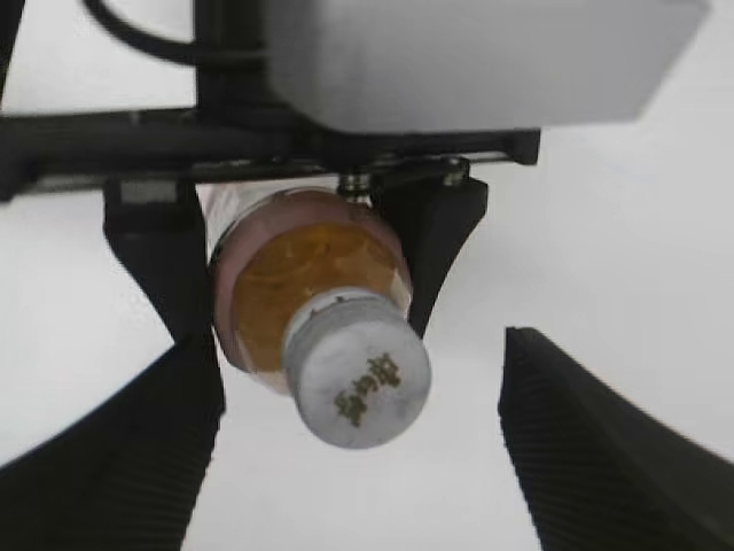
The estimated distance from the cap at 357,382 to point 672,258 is 35.4 cm.
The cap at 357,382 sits 10.7 cm from the camera.
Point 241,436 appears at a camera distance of 33.9 cm.
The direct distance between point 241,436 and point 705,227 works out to 33.9 cm.
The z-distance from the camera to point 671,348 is 40.1 cm.
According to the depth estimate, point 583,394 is 9.0 cm from the camera.
